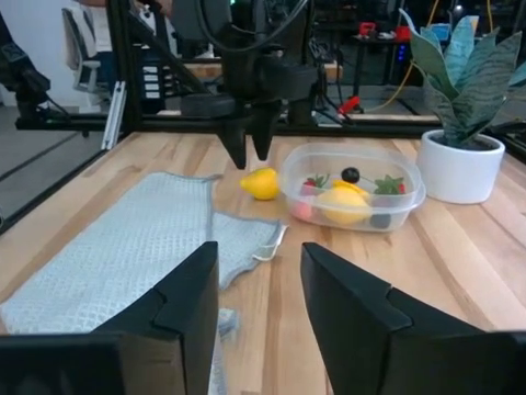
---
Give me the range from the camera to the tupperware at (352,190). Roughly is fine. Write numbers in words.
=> Forty-one centimetres
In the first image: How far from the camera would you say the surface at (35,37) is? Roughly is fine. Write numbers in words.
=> Three hundred forty-five centimetres
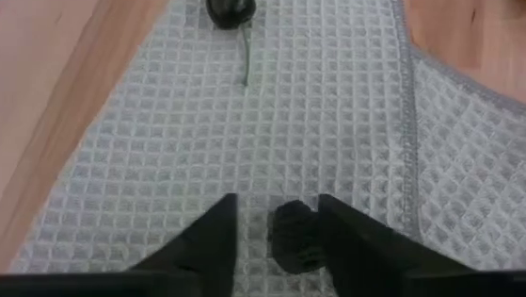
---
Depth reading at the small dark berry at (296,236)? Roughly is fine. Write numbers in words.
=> Eleven centimetres
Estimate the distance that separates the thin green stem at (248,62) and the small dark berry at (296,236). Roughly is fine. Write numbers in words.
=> Nine centimetres
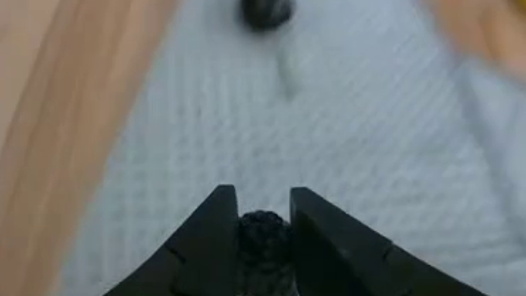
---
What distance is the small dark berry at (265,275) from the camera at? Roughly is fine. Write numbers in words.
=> Ten centimetres
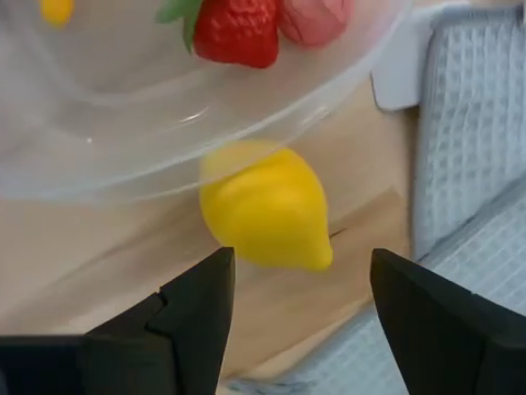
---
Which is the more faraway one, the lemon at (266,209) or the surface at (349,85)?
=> The surface at (349,85)
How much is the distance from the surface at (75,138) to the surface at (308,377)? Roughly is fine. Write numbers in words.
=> Fifteen centimetres
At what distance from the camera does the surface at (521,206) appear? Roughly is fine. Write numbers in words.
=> Sixteen centimetres
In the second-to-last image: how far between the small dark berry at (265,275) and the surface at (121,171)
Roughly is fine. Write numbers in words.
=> Eight centimetres
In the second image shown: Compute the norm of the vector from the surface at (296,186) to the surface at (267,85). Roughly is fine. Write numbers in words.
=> Five centimetres
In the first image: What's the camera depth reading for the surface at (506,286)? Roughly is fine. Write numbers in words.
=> Thirty-four centimetres
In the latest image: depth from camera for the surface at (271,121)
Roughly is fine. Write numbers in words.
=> Fifteen centimetres
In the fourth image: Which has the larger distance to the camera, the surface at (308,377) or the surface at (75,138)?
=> The surface at (308,377)
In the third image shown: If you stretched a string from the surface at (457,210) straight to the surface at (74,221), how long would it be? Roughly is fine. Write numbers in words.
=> Thirteen centimetres
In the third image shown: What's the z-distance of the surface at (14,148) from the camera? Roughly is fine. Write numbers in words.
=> Sixteen centimetres
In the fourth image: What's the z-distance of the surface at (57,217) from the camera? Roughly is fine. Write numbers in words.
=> Sixteen centimetres
